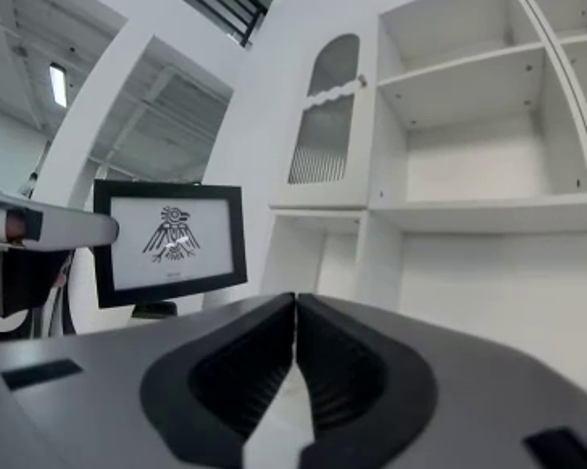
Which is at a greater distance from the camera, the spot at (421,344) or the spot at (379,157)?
the spot at (379,157)
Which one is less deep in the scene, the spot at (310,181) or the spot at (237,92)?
the spot at (310,181)
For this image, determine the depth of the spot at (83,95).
approximately 100.8 cm
